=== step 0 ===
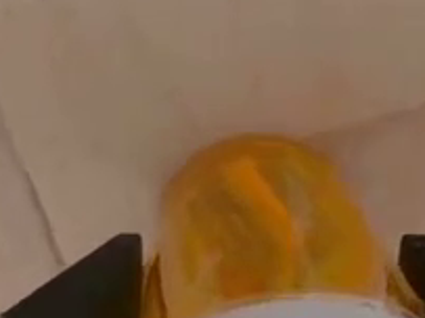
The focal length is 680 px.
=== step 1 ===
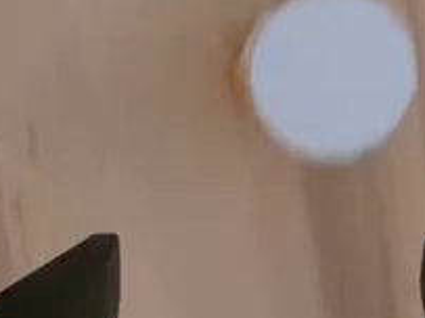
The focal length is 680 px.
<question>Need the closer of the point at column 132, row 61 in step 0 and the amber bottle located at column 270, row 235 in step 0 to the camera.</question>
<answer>amber bottle located at column 270, row 235 in step 0</answer>
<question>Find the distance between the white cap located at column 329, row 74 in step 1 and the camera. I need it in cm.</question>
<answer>18.2</answer>
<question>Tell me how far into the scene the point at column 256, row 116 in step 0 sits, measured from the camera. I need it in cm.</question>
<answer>12.7</answer>
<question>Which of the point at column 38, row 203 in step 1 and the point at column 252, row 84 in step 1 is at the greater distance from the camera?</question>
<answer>point at column 38, row 203 in step 1</answer>
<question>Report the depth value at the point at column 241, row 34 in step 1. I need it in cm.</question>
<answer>24.1</answer>
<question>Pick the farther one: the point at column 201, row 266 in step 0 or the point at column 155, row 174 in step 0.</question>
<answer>point at column 155, row 174 in step 0</answer>
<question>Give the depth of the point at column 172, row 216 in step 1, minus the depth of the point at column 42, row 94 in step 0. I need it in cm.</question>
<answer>12.4</answer>
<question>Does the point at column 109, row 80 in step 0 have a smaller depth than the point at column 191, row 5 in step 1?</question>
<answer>yes</answer>
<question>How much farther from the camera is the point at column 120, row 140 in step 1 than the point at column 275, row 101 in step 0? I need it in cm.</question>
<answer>11.6</answer>
